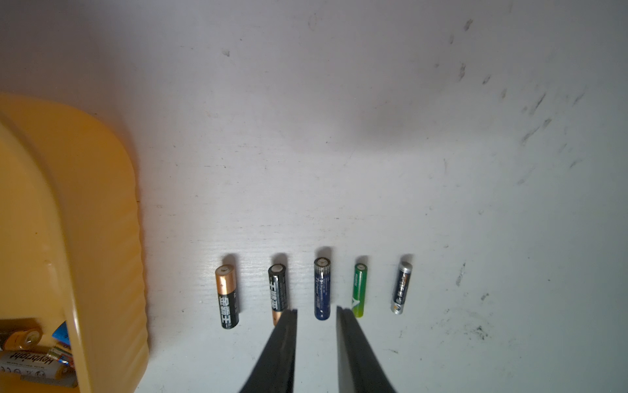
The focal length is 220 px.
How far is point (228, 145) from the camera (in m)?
0.15
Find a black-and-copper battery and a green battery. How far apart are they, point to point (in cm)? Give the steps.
Black-and-copper battery: pixel (225, 272), depth ≈ 16.7 cm
Green battery: pixel (360, 268), depth ≈ 17.4 cm
Gap in the image plane ≈ 10.4 cm
Depth gap = 17.4 - 16.7 = 0.7 cm
Straight-line distance = √(gap in the image plane² + depth gap²) = √(10.4² + 0.7²) = 10.4 cm
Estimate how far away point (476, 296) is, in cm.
19.3
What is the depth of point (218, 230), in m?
0.17
